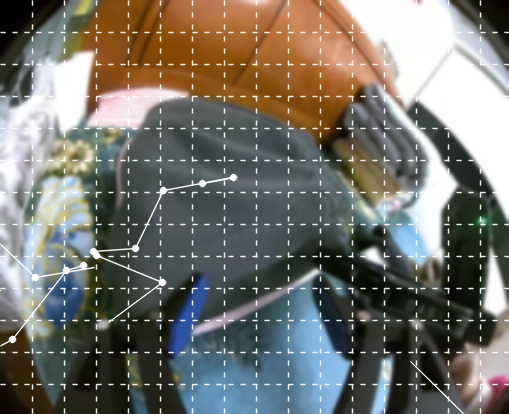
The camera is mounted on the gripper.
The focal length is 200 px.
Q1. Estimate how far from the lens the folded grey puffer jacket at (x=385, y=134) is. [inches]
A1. About 23.0 inches.

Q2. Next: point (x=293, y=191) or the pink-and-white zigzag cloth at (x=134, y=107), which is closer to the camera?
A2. Point (x=293, y=191).

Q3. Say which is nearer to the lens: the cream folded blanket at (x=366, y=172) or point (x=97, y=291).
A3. Point (x=97, y=291).

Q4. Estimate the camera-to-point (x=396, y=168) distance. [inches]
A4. About 23.5 inches.

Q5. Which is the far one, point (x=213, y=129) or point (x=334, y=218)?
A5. Point (x=334, y=218).

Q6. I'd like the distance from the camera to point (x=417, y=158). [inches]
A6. About 20.0 inches.

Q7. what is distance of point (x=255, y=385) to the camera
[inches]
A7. About 6.5 inches.

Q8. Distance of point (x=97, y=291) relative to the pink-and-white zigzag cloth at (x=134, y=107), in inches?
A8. About 14.4 inches.

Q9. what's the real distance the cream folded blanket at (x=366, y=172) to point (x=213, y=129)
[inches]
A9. About 31.5 inches.

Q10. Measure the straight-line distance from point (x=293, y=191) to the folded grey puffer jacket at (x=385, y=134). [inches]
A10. About 28.0 inches.

